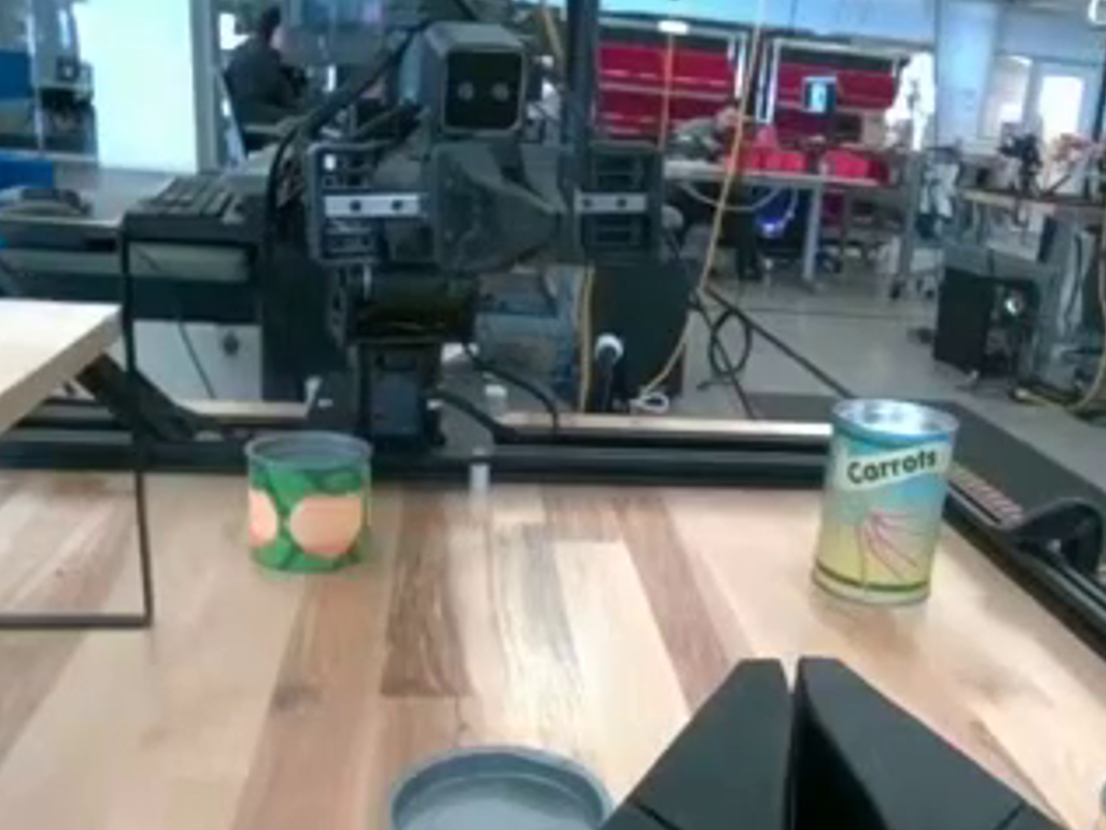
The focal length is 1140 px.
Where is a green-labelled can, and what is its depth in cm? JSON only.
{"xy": [306, 471], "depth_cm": 58.5}
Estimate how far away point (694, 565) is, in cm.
65.3
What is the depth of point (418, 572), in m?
0.606
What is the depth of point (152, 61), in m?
3.652
